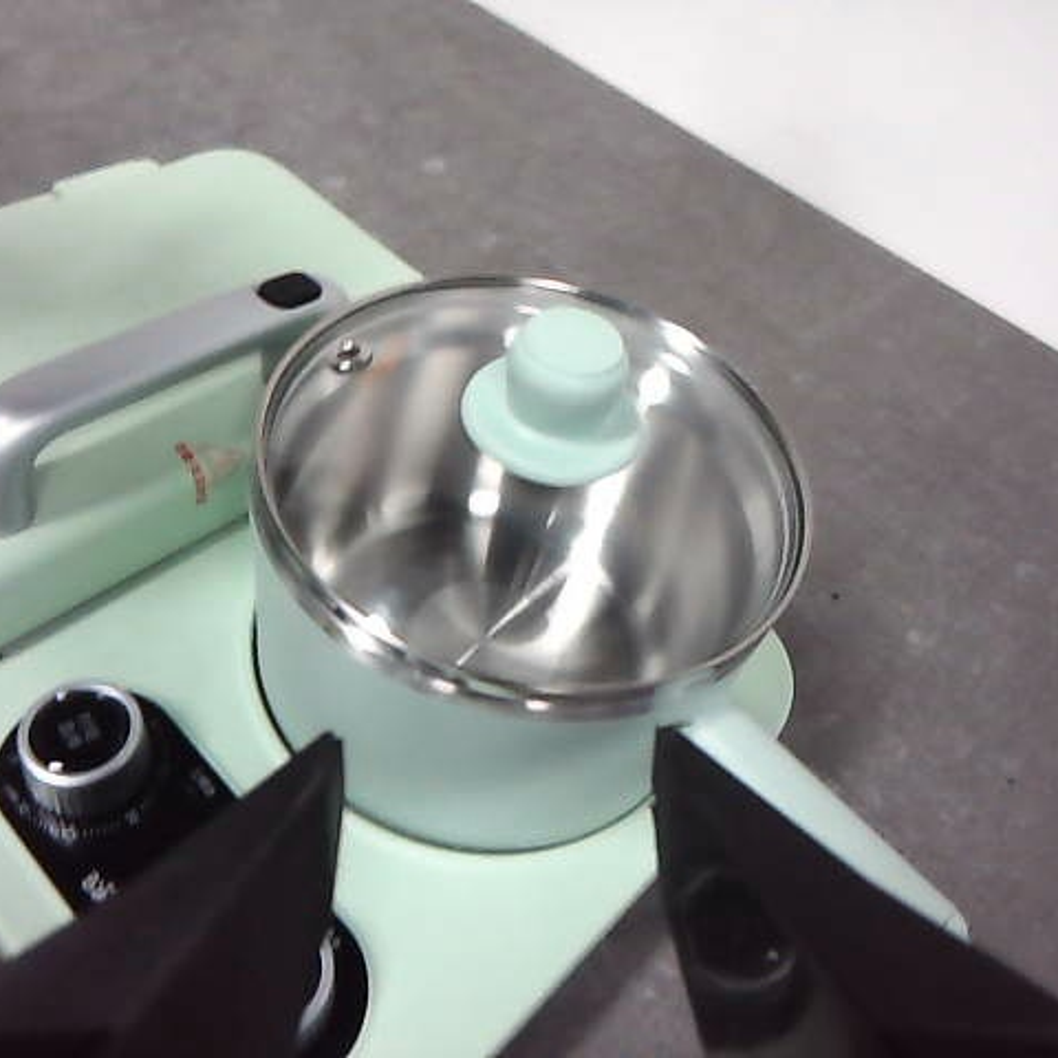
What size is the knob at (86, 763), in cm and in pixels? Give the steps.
Physical size: about 3.8 cm
Opposite edges: (70, 684), (98, 815)
Size in the image = sqrt((98 - 70)^2 + (815 - 684)^2) = 134 px
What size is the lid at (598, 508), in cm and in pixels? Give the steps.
Physical size: about 15.4 cm
Opposite edges: (262, 434), (806, 555)
Size in the image = sqrt((806 - 262)^2 + (555 - 434)^2) = 557 px
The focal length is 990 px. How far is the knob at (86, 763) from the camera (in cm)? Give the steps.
Distance from the camera = focal length * physical size / size in the image = 990 * 3.8 / 134 = 28.1 cm
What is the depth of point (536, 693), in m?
0.232
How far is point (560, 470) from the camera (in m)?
0.255
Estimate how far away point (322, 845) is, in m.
0.108
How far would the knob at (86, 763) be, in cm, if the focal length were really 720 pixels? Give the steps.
Distance from the camera = focal length * physical size / size in the image = 720 * 3.8 / 134 = 20.4 cm
